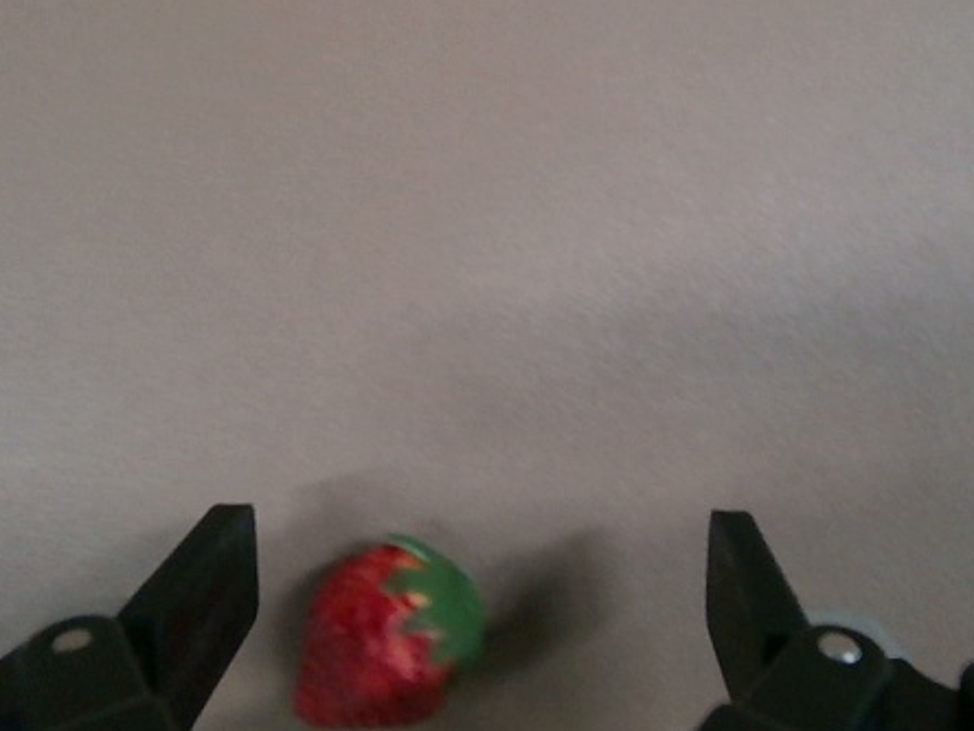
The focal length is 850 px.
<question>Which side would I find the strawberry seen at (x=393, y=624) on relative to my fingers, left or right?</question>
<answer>Left.</answer>
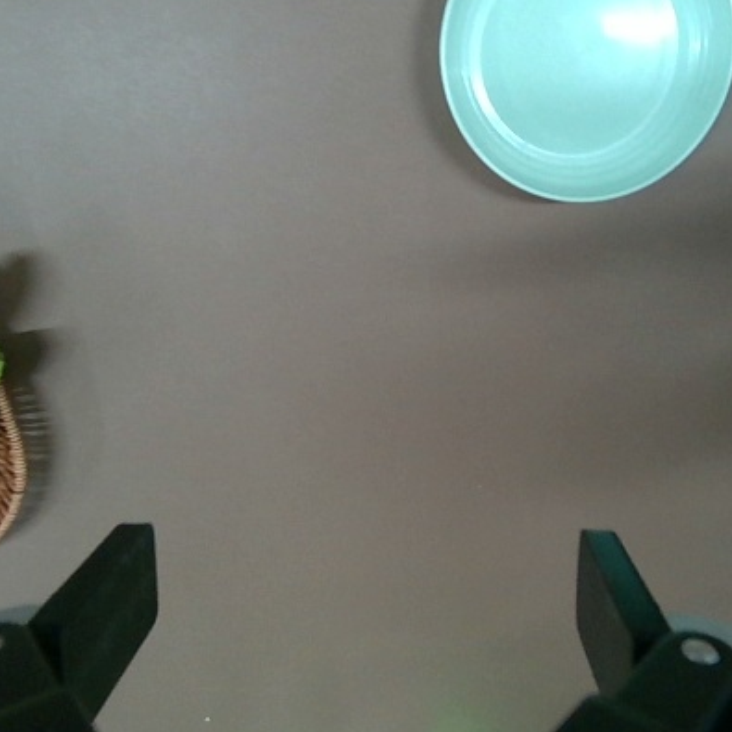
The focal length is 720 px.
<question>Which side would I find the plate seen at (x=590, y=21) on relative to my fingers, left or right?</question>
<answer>Right.</answer>
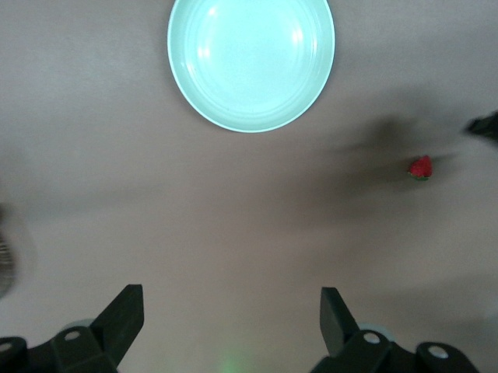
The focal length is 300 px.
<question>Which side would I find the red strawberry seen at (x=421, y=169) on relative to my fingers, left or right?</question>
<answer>Right.</answer>
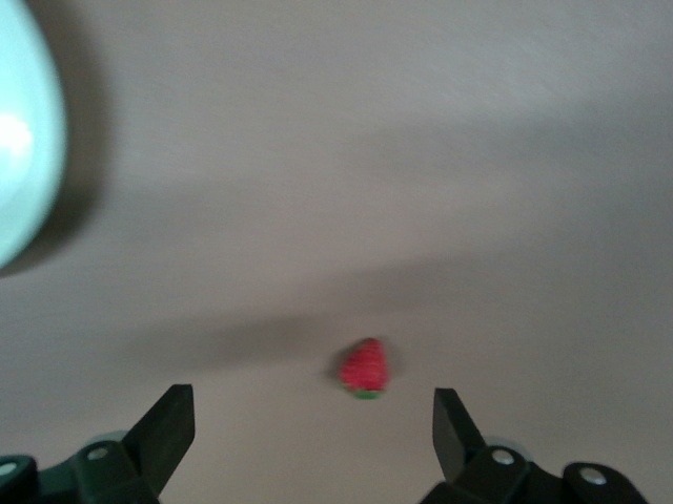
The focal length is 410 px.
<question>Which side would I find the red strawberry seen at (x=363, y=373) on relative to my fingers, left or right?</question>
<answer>Right.</answer>
